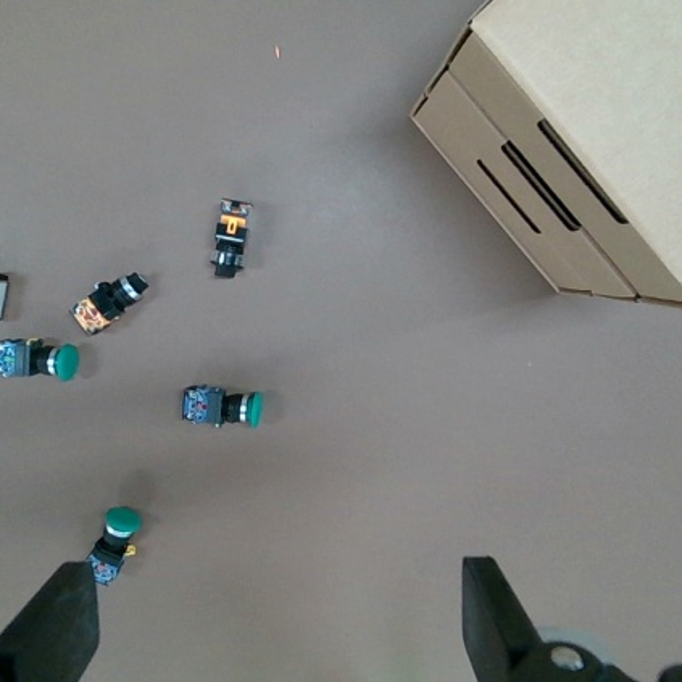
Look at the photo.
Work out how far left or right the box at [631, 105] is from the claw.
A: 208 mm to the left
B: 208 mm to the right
B: 208 mm to the right
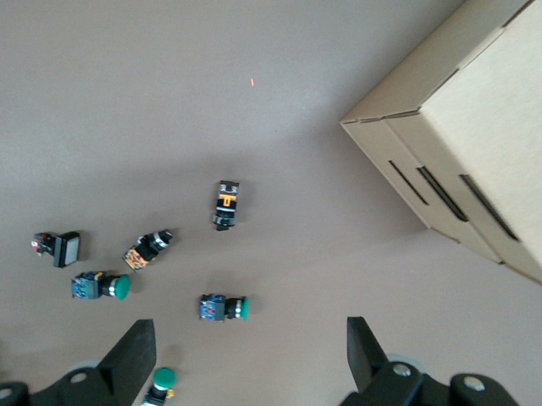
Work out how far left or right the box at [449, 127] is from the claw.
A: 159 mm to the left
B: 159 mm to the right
B: 159 mm to the right
